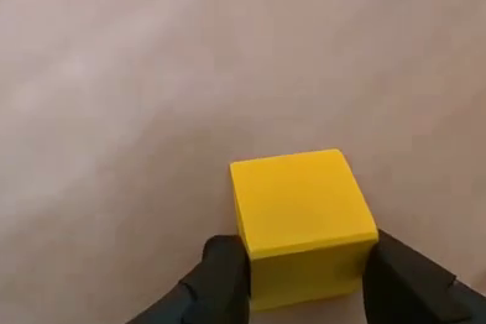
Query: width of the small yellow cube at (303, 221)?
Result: ~1.1 inches
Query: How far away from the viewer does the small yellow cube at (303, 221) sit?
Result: ~3.4 inches
